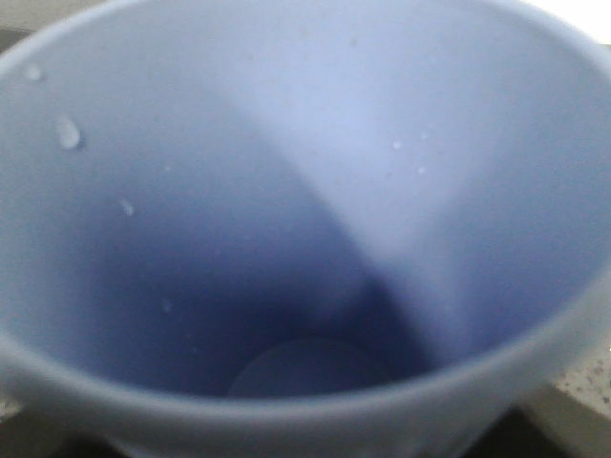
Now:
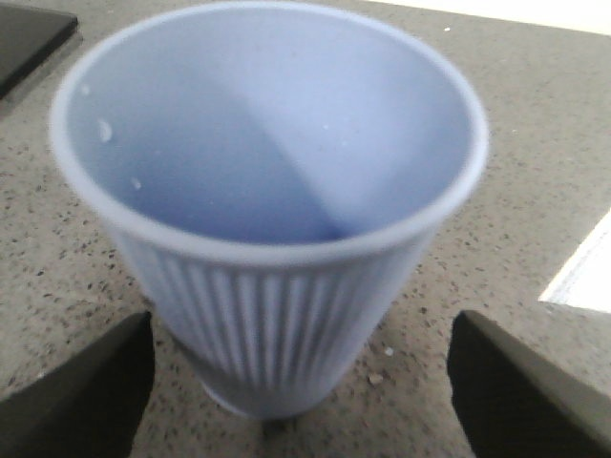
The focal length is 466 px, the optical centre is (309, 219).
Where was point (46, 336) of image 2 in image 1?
hidden
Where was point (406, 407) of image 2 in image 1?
out of view
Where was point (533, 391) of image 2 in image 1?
on the gripper
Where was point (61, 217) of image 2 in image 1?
hidden
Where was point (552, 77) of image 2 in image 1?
out of view
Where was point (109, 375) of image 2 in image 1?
on the gripper
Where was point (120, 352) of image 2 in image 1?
on the gripper
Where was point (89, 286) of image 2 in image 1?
hidden
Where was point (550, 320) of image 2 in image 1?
out of view
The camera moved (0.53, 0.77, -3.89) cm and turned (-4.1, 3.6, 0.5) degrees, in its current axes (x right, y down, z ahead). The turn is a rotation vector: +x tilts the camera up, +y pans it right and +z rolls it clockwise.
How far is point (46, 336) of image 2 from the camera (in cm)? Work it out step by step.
In image 1: hidden, so can't triangulate
Estimated depth ≈ 16.9 cm
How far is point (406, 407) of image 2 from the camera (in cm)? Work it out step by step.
In image 1: out of view, so can't triangulate
Estimated depth ≈ 16.1 cm
